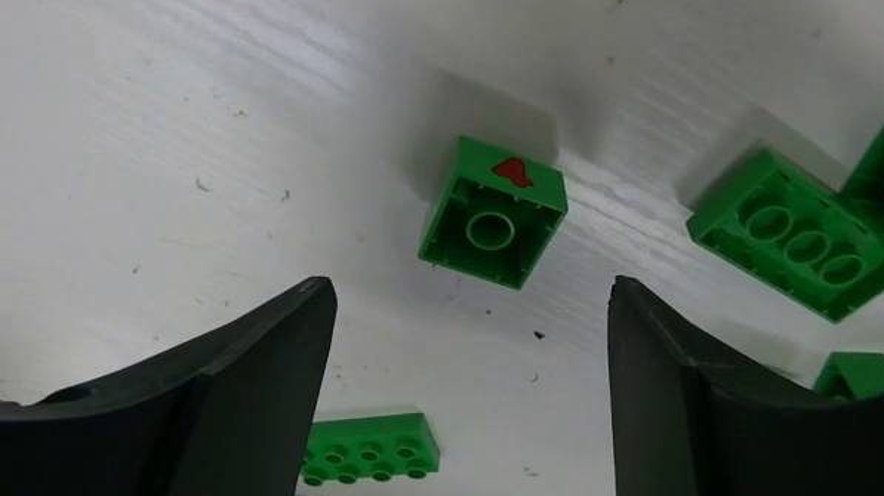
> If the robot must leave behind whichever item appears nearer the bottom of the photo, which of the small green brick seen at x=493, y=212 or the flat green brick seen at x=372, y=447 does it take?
the small green brick
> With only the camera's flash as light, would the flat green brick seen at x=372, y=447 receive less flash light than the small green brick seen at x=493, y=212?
yes
